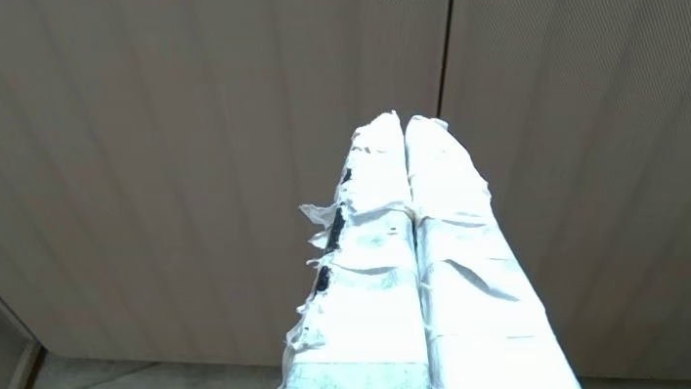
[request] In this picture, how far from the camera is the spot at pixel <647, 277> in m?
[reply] ~0.551 metres
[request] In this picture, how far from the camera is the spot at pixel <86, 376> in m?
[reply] ~0.793 metres
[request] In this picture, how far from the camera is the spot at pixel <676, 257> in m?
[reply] ~0.524 metres
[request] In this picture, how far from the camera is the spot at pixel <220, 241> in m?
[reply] ~0.539 metres
